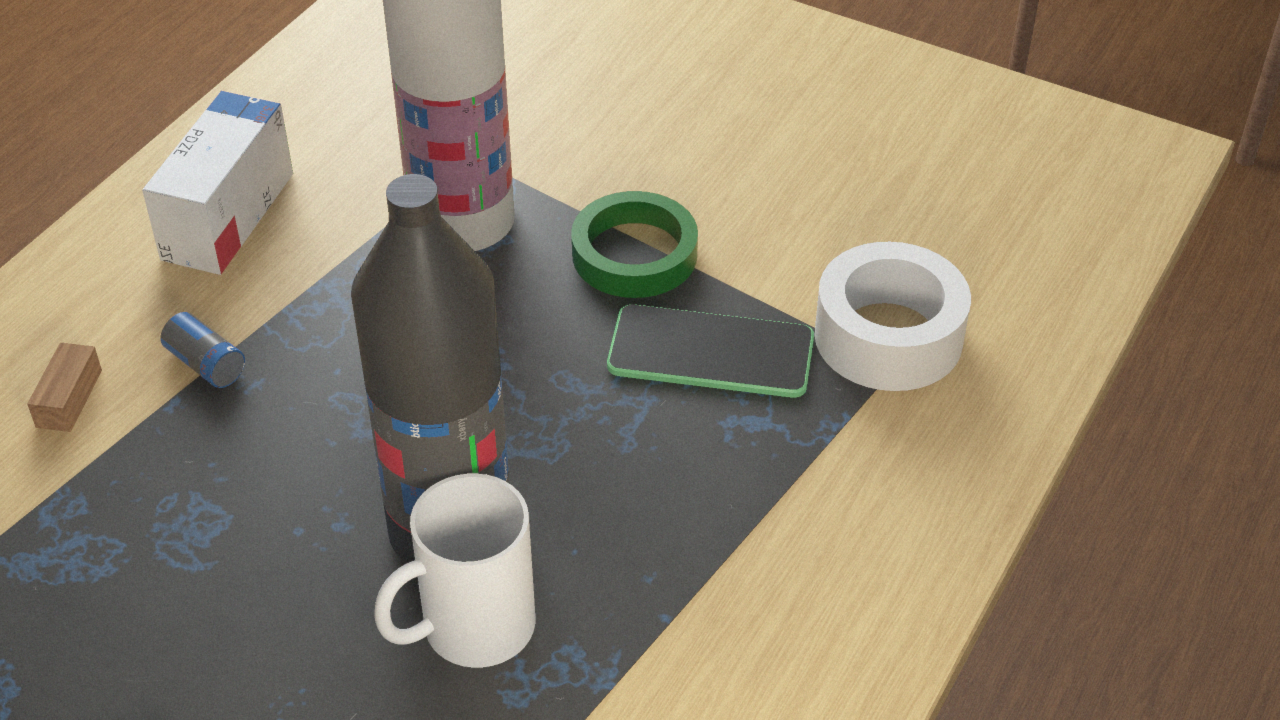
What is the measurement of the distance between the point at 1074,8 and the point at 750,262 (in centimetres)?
177.9

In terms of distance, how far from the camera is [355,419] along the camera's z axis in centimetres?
135.9

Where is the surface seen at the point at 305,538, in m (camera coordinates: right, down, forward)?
(-0.235, 0.126, 1.281)

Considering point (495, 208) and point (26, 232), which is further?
point (26, 232)

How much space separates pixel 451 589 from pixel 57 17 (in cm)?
219.3

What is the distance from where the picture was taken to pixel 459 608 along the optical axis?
116.0cm

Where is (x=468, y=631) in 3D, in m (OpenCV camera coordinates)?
(-0.111, 0.175, 1.177)

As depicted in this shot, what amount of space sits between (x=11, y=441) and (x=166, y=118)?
62.70 inches

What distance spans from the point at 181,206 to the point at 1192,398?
1505mm

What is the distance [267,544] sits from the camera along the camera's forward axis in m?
1.277

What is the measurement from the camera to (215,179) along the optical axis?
1.434 m

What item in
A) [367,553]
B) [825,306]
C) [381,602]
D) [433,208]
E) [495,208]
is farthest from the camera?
[495,208]

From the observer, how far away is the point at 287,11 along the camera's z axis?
3.050 meters

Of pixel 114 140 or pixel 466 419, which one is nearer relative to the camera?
pixel 466 419

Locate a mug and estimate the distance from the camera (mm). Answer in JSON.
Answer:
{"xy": [467, 594], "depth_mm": 1148}

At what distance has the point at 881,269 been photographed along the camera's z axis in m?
1.420

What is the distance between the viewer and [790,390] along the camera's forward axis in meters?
1.370

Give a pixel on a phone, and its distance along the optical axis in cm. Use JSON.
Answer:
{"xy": [711, 350], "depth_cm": 139.8}

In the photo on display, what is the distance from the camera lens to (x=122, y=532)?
4.213 ft
